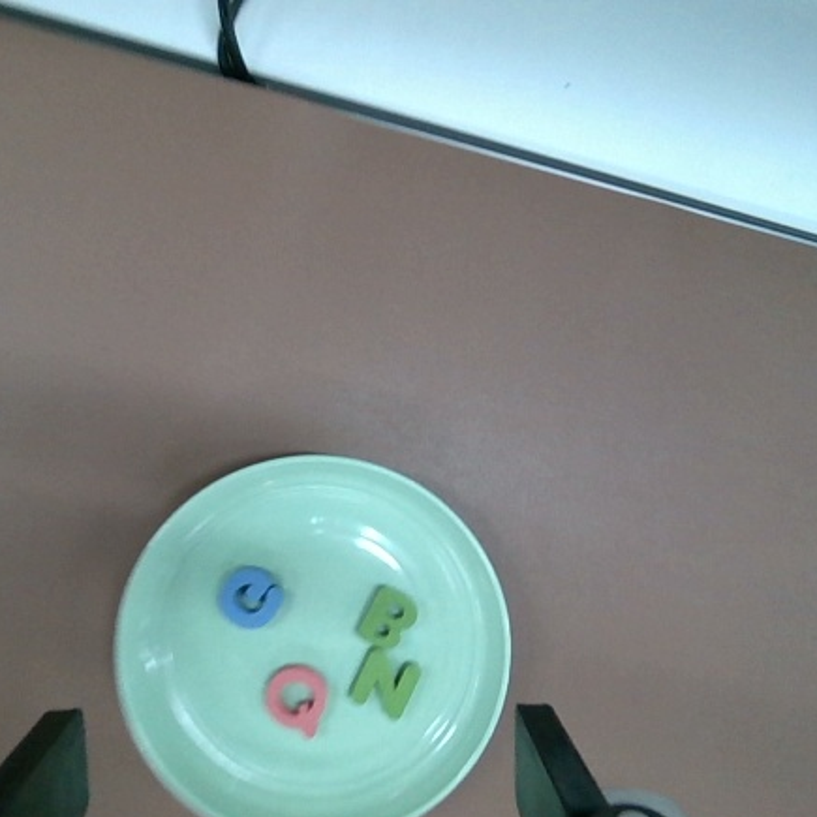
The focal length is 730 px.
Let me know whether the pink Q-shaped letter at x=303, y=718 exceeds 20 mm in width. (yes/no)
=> yes
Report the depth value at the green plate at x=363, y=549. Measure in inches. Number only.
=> 15.3
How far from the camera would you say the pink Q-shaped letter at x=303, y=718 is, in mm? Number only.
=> 385
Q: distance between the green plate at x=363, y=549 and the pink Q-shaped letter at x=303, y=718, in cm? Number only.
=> 9.5
